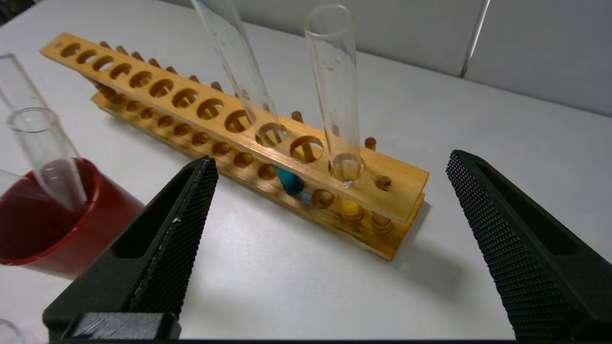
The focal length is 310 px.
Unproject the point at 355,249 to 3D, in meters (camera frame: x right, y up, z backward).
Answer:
(0.039, -0.061, -0.256)

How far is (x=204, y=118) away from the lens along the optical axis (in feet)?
0.815

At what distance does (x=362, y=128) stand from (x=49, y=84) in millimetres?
469

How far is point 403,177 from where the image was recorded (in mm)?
186

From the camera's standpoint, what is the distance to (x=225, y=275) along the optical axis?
26.2cm

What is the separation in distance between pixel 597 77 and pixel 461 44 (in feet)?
0.374

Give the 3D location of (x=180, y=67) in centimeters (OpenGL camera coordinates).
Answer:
(-17.7, 15.0, -43.0)

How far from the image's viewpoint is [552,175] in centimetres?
26.4

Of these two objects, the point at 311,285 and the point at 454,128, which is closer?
the point at 311,285

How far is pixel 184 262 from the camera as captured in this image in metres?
0.092

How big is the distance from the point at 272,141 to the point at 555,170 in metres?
0.244

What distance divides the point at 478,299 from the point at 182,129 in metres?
0.324

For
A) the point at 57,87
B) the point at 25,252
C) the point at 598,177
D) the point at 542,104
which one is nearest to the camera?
the point at 25,252

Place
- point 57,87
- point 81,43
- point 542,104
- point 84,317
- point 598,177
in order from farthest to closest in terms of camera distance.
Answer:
point 57,87 > point 81,43 > point 542,104 > point 598,177 > point 84,317

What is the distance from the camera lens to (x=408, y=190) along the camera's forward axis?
181 millimetres

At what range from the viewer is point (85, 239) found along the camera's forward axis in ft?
0.681

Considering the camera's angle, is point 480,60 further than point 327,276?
Yes

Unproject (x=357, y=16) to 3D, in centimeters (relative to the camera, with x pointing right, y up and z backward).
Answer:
(5.5, 18.0, -34.8)

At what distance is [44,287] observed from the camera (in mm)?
280

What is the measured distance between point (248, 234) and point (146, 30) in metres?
0.419

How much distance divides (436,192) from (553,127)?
0.132 m

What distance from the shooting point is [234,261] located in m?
0.267
